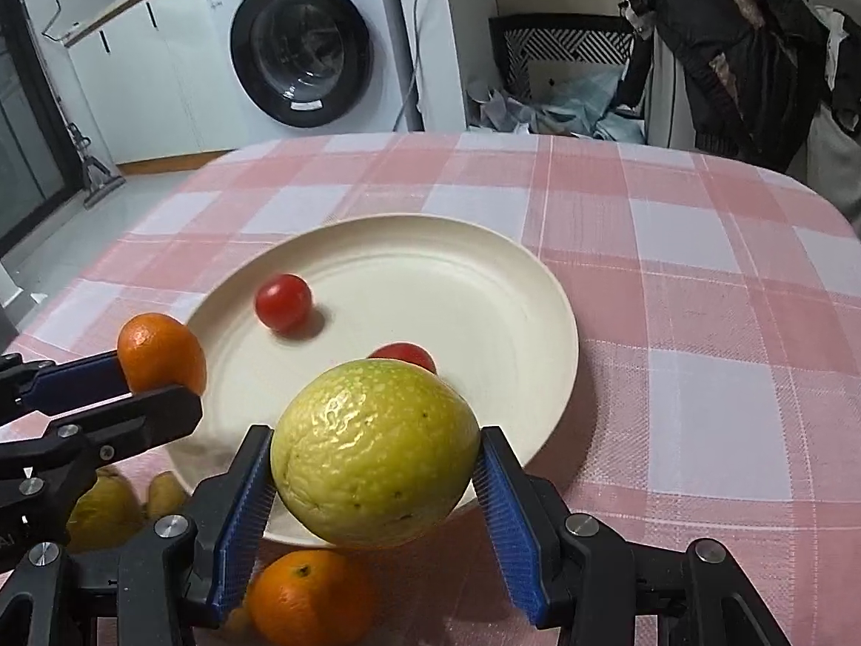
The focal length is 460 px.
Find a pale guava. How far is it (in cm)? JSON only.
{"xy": [376, 444], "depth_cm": 9.1}
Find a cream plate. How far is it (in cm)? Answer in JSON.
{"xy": [450, 287], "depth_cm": 23.8}
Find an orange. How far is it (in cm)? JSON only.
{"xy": [310, 602], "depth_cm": 11.4}
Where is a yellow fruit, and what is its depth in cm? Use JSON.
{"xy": [109, 512], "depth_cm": 14.7}
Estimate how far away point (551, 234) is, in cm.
26.8
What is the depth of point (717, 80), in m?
0.504
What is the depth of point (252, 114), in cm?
133.3
